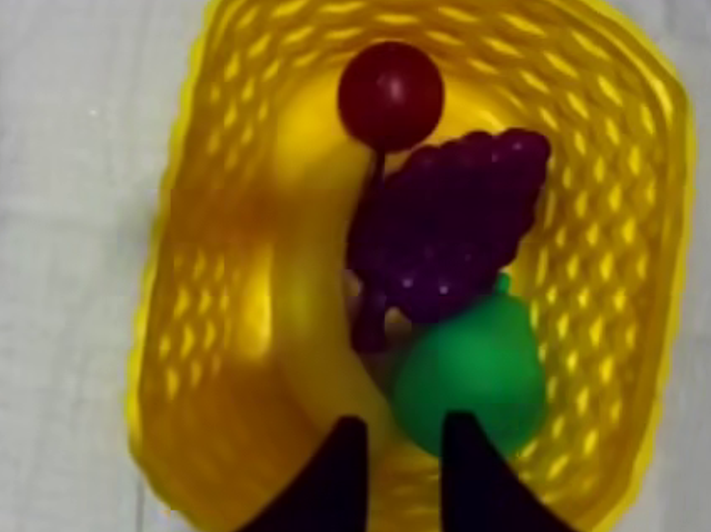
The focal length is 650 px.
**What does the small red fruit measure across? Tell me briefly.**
To grasp the small red fruit, the gripper must open about 4.7 cm.

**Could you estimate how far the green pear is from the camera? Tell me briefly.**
From the lens, the green pear is about 25.6 cm away.

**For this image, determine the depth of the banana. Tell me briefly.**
The z-distance from the camera to the banana is 27.1 cm.

